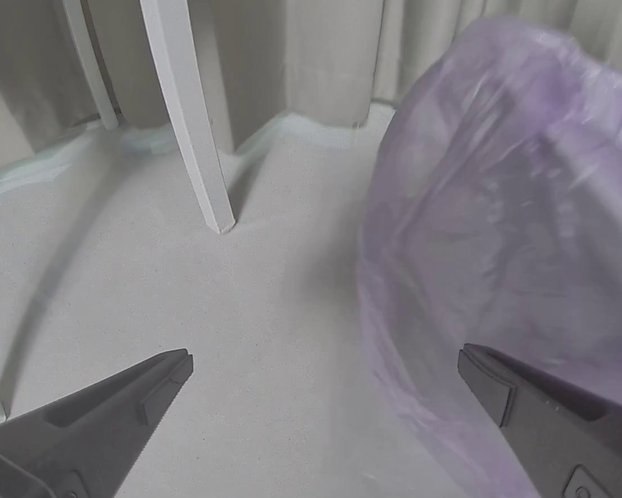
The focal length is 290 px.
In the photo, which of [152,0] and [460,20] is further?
[460,20]

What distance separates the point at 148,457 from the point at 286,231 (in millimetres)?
266

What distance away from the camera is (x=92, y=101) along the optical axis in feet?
1.42

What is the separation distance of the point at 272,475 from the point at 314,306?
15.5cm

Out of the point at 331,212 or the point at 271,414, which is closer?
the point at 271,414

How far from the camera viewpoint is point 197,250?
32.5cm

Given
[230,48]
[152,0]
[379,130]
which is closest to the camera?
[152,0]

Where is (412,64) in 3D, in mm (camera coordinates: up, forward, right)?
(296, 400, 165)

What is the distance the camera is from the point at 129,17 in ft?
0.93

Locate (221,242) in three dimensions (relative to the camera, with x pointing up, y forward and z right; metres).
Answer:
(0.006, 0.333, -0.103)

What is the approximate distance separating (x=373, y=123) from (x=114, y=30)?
0.45 meters

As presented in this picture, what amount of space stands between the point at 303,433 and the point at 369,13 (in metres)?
0.47

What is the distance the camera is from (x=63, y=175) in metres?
0.40

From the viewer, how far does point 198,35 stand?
0.868 feet

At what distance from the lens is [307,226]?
1.149ft

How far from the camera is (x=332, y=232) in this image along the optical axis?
346 millimetres

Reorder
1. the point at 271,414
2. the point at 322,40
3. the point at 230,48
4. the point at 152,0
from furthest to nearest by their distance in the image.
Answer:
1. the point at 322,40
2. the point at 230,48
3. the point at 271,414
4. the point at 152,0

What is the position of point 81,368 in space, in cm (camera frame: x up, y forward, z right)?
(-12.3, 23.6, -22.2)

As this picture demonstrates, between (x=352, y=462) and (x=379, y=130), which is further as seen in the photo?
(x=379, y=130)

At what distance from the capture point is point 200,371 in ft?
0.82

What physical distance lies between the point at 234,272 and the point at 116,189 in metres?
0.24

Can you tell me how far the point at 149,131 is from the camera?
0.47 metres

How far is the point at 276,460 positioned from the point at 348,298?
0.16m
